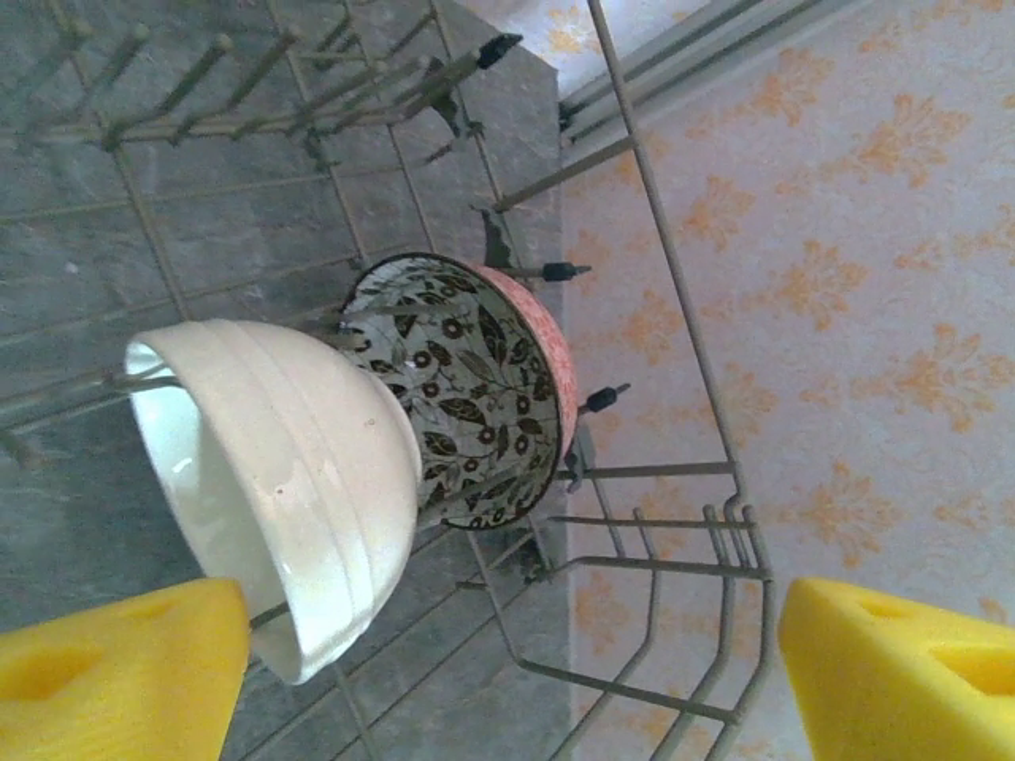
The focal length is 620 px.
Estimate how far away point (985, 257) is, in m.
0.325
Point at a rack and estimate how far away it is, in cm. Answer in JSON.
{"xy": [386, 91], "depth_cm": 37.1}
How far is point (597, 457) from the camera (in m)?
0.494
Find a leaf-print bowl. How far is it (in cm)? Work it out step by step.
Location: (463, 357)
Opposite edges: (418, 255), (525, 512)
Span in the image = √((525 - 418)² + (512 - 255)²) = 278 px
Real span ≈ 11.0 cm
Depth = focal length × real span / span in the image = 620 × 11.0 / 278 = 24.5 cm
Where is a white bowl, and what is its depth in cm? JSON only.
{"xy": [283, 452], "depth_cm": 15.1}
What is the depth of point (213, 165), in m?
0.294
